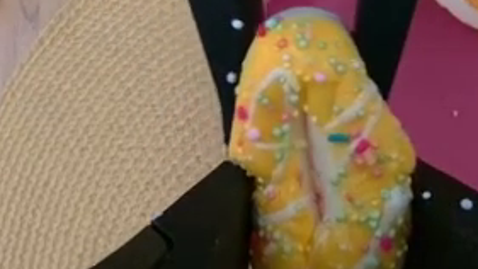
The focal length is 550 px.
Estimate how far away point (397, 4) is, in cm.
9.2
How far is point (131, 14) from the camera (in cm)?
26.0
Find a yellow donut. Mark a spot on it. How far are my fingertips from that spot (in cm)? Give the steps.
Where the fingertips would meet: pixel (314, 170), depth: about 11.0 cm
Yellow donut: pixel (320, 145), depth: about 8.8 cm
Forward = object depth - fingertip depth = 8.8 - 11.0 = -2.2 cm
Right of the fingertips: about -0.1 cm
Down from the fingertips: about -0.8 cm
Straight-line distance = sqrt(forward^2 + right^2 + down^2) = sqrt((-2.2)^2 + (-0.1)^2 + (-0.8)^2) = 2.3 cm
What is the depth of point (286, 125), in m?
0.089
